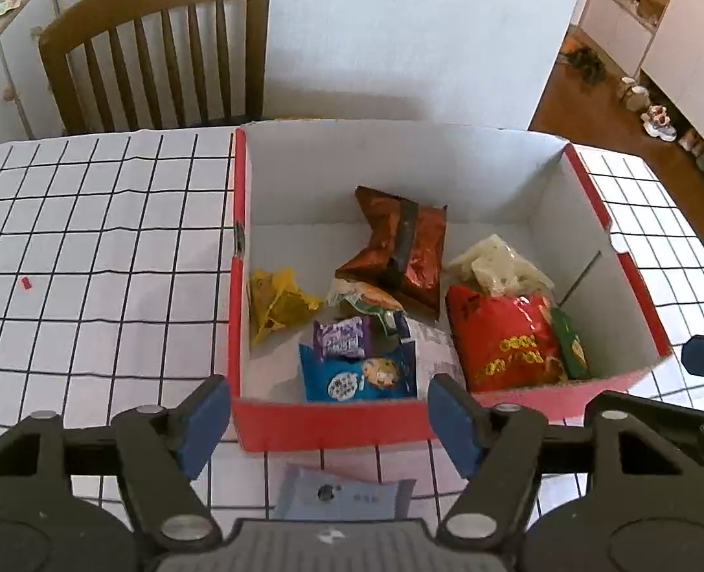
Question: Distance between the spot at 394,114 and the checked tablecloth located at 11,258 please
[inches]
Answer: ~43.5in

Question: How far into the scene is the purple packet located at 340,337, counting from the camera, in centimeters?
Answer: ~32.0cm

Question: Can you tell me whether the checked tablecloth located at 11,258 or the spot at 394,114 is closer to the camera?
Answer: the checked tablecloth located at 11,258

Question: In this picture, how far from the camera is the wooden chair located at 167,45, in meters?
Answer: ~0.800m

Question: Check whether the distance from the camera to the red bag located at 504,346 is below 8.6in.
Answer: no

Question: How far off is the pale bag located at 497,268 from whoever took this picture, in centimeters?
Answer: ~36.7cm

